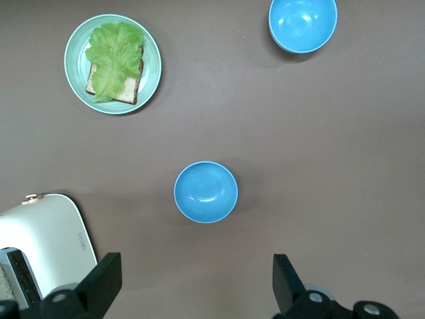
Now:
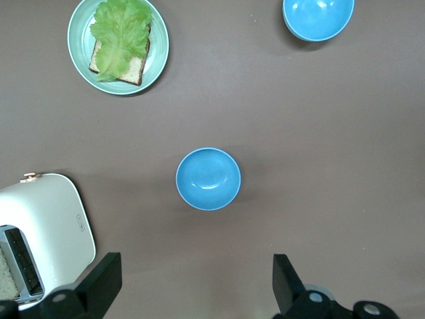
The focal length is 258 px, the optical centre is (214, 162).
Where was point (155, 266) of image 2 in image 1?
[158, 281]
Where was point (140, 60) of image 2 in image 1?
[134, 80]
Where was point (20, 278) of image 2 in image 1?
[23, 299]
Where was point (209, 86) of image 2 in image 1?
[202, 101]
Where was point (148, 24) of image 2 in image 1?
[140, 46]
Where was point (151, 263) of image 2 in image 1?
[154, 279]
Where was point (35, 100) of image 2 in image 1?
[35, 124]
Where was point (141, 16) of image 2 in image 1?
[134, 38]
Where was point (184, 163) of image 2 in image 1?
[182, 177]
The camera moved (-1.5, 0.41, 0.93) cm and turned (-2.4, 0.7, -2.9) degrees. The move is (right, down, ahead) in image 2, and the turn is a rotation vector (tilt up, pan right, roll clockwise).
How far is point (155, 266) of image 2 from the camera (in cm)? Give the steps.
In image 1: (158, 281)
Lens distortion: small
With the camera's turn undone = (158, 281) rotated by (2.4, -0.7, 2.9) degrees = (150, 265)
Disparity in x = 150 - 155 = -5 px, too small to triangulate
Depth: about 62.5 cm
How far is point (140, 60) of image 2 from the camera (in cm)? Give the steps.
In image 1: (134, 80)
Lens distortion: small
With the camera's turn undone = (134, 80) rotated by (2.4, -0.7, 2.9) degrees = (134, 63)
Disparity in x = 134 - 140 = -6 px, too small to triangulate
Depth: about 52.4 cm
